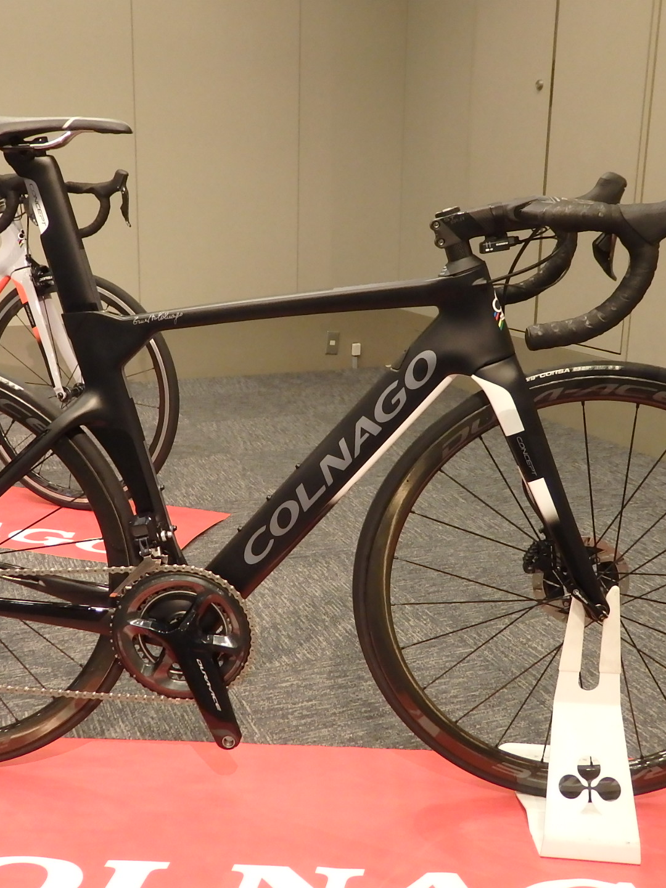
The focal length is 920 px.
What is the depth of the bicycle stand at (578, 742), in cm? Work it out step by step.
Endpoints: (573, 599), (594, 861)
Physical size ≈ 39.1 cm
Size in the image = sqrt((594 - 573)^2 + (861 - 599)^2) = 263 px
Depth = focal length * physical size / size in the image = 920 * 39.1 / 263 = 136.8 cm
